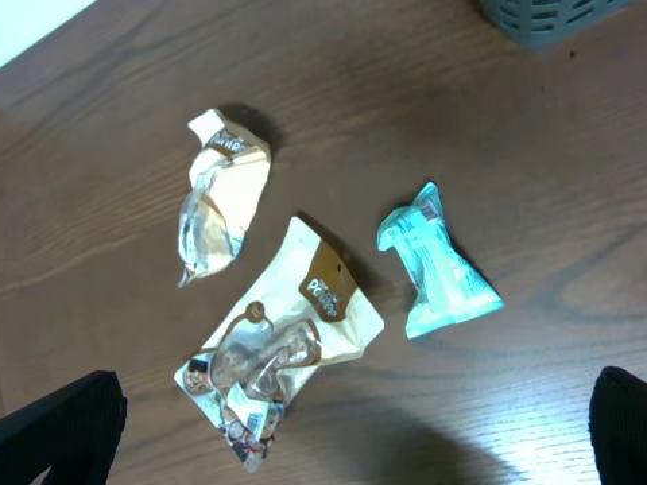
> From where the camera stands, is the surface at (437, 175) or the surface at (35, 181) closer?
surface at (437, 175)
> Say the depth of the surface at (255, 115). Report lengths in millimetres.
501
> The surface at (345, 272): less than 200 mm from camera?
No
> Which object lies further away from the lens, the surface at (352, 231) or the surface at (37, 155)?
surface at (37, 155)
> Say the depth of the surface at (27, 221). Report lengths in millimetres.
625
